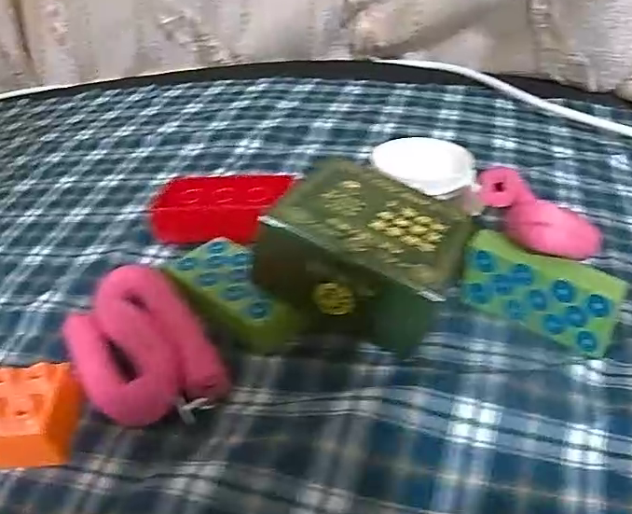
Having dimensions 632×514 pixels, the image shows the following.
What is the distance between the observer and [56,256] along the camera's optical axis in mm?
286

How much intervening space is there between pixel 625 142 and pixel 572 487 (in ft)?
0.972

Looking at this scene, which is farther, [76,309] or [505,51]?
[505,51]

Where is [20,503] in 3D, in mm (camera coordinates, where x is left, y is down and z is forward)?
(101, 76, 162)

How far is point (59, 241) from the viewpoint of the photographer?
0.298 m

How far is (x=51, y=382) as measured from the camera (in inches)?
7.15

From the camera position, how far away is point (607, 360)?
19.7 cm

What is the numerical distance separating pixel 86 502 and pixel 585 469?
161 millimetres

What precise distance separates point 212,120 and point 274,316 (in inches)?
9.63

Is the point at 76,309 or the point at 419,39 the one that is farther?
the point at 419,39

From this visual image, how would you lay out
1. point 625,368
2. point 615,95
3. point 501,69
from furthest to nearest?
1. point 501,69
2. point 615,95
3. point 625,368

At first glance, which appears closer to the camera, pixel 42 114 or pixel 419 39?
pixel 419 39

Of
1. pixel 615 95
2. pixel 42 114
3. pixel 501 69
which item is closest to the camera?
pixel 615 95

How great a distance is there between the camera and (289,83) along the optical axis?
466 mm

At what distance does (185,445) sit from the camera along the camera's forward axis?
0.582 feet

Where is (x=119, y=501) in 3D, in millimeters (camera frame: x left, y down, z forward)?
(61, 72, 158)

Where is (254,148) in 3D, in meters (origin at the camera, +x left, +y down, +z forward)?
(0.038, -0.070, 0.362)

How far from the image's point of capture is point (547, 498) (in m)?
0.152

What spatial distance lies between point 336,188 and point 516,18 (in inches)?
11.28

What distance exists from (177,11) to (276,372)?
1.374 ft

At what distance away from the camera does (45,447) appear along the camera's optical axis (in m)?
0.168

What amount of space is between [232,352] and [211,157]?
0.591 ft

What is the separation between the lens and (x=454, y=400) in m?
0.177
